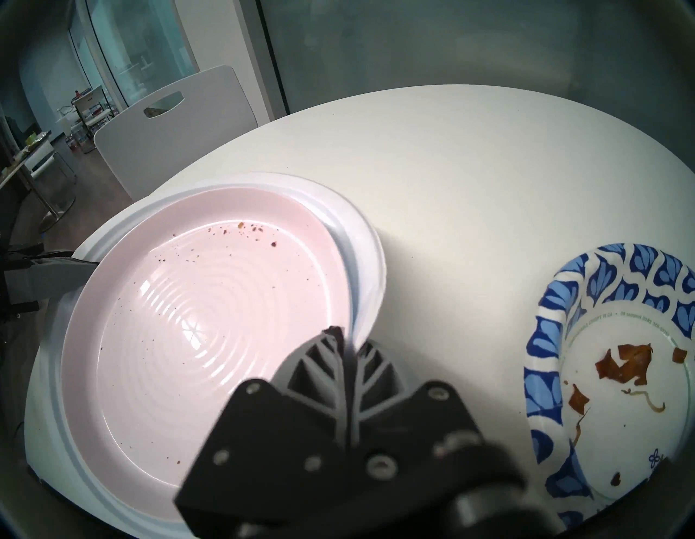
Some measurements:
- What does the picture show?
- A robot gripper holds the edge of a pink plate with crumbs on it over a white table, with a patterned bowl holding brown scraps to the right.
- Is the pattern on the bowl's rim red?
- No, it's blue.
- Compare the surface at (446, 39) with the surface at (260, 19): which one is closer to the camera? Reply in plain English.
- The surface at (446, 39) is nearer.
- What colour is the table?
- White.
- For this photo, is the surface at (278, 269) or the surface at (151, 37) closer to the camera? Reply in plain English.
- The surface at (278, 269) is in front.
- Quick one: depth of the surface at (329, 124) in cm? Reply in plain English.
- Roughly 37.8 centimetres from the viewpoint.
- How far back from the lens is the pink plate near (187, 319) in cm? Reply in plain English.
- Close to 15.6 centimetres.
